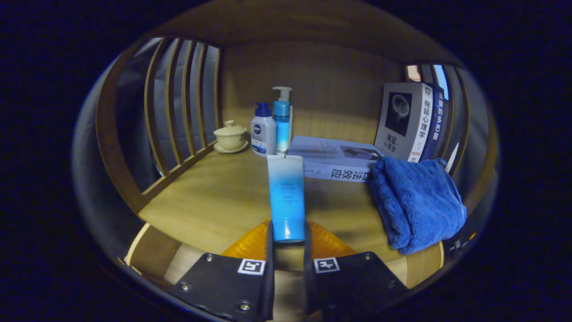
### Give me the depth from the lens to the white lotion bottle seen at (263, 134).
That's 0.294 m.

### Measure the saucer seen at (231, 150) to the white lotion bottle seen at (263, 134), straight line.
I get 0.096 m.

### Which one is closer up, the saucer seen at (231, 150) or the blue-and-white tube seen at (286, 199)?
The nearer one is the blue-and-white tube.

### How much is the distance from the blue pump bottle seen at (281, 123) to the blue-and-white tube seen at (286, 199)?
Around 0.218 m.

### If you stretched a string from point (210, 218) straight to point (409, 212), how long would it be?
I get 0.243 m.

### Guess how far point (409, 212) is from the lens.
Its depth is about 0.113 m.

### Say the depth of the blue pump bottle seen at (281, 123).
0.300 m, roughly.

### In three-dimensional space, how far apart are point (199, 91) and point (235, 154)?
Around 0.204 m, point to point.

